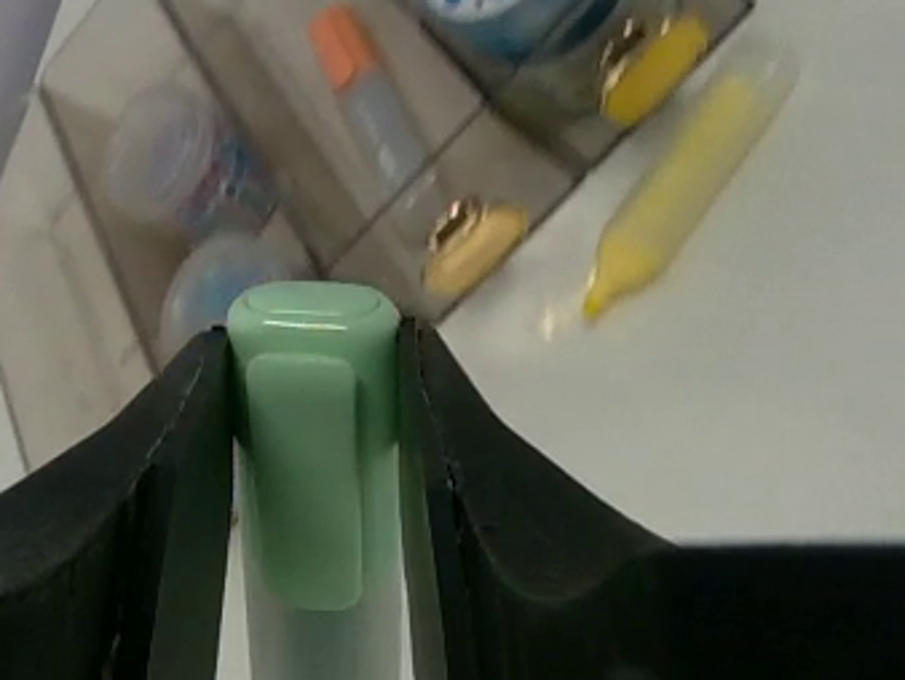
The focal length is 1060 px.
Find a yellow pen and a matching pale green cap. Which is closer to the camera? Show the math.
Yellow pen: at (651, 226), depth ≈ 33.4 cm
Matching pale green cap: at (311, 344), depth ≈ 13.9 cm
Compare the depths: 13.9 < 33.4
Closer to the camera: matching pale green cap
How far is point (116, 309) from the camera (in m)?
0.498
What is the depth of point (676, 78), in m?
0.330
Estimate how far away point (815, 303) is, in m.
0.305
